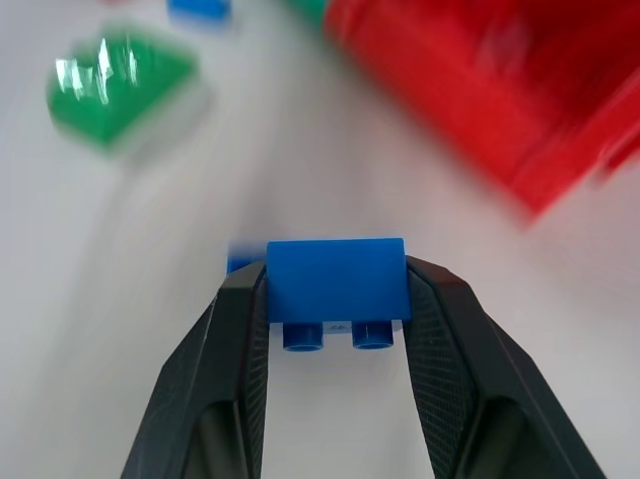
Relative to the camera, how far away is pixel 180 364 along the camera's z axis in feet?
0.215

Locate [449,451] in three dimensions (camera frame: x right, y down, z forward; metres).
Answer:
(0.021, 0.035, 0.066)

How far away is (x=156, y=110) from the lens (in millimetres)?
179

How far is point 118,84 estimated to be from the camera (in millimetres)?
164

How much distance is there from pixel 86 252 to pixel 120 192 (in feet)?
0.096

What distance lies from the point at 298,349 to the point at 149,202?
10.7cm

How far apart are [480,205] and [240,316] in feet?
0.420

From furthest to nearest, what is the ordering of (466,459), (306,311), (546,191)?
(546,191) → (306,311) → (466,459)

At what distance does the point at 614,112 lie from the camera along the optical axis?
0.400 feet

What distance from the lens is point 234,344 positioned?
6.6 centimetres

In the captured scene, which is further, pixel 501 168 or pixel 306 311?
pixel 501 168

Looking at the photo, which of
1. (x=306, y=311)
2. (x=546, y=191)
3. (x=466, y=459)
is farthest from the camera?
(x=546, y=191)

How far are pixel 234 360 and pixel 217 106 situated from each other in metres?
0.158

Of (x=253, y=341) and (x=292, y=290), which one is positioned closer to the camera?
(x=253, y=341)

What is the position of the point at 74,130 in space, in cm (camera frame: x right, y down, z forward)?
(-10.2, -4.6, 16.4)

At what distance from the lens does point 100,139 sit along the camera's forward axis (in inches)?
6.35

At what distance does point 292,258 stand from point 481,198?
108mm

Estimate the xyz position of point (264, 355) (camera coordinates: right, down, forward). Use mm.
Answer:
(-11, 23, 80)

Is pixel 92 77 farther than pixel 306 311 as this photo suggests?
Yes

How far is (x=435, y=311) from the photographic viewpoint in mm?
73

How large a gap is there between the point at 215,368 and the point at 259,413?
0.015m

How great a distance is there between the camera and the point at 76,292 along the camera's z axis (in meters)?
0.151

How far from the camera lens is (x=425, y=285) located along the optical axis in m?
0.080
